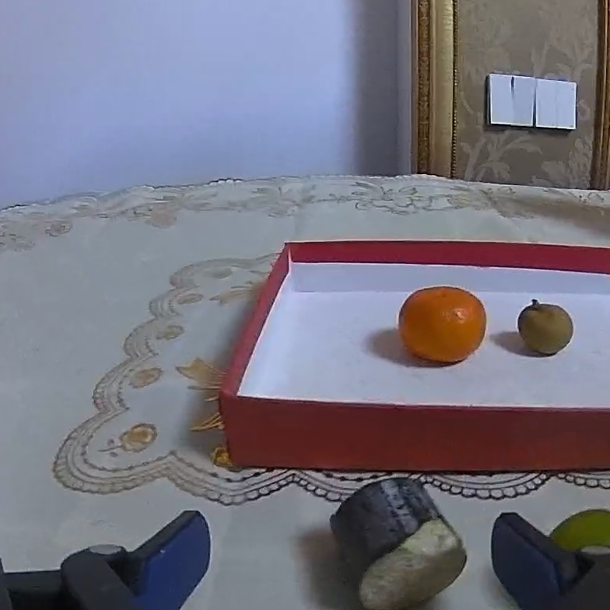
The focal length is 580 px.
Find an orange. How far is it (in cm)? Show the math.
Position in the image: (440, 324)
Edge pixels: (397, 326), (486, 326)
Apparent span = 486 - 397 = 89 px
Actual span ≈ 4.5 cm
Distance = focal length × actual span / apparent span = 580 × 4.5 / 89 = 29.3 cm
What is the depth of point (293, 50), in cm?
87.4
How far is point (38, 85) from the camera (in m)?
0.807
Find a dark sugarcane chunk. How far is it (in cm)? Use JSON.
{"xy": [397, 552], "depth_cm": 15.6}
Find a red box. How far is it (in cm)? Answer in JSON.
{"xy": [524, 433], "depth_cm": 21.2}
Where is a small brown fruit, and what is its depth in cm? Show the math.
Position in the image: (545, 328)
Edge pixels: (539, 355), (549, 303)
Apparent span = √((549 - 539)² + (355 - 303)²) = 53 px
Actual span ≈ 2.8 cm
Distance = focal length × actual span / apparent span = 580 × 2.8 / 53 = 30.6 cm
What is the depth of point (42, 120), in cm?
83.8
